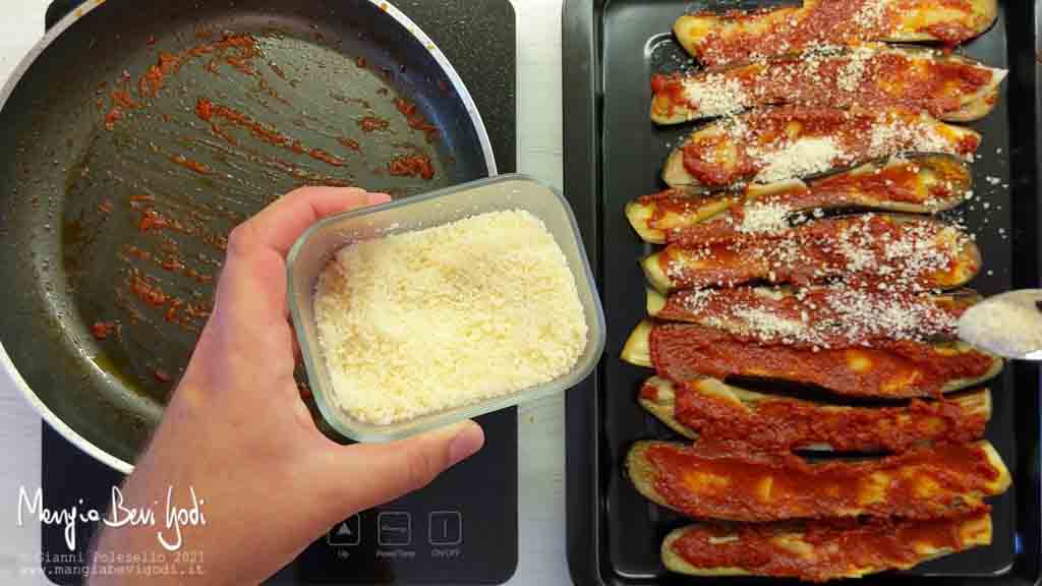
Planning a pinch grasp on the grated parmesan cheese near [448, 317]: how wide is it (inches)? ~3 inches
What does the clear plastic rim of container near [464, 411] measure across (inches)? ~3 inches
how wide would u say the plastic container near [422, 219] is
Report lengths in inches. ~3 inches
